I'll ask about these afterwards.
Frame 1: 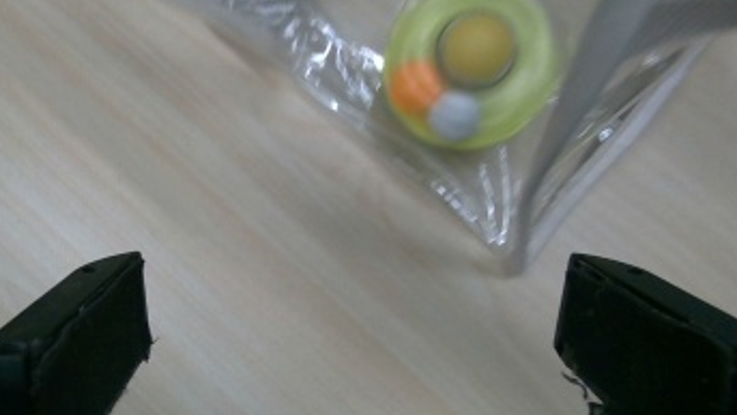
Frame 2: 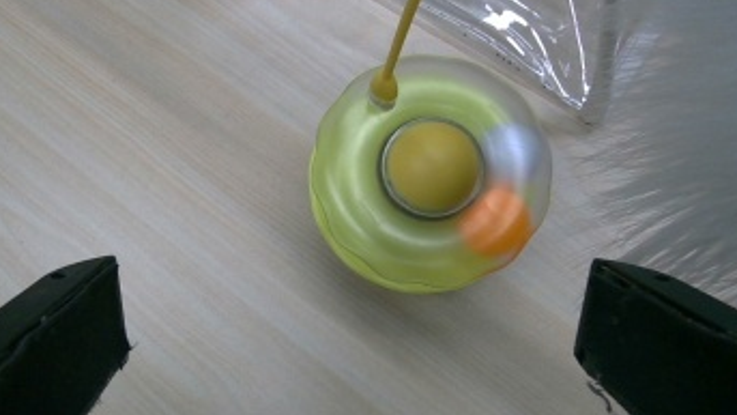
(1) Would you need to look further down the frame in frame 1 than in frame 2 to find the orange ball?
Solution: No.
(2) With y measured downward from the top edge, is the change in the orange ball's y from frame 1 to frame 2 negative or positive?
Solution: Positive.
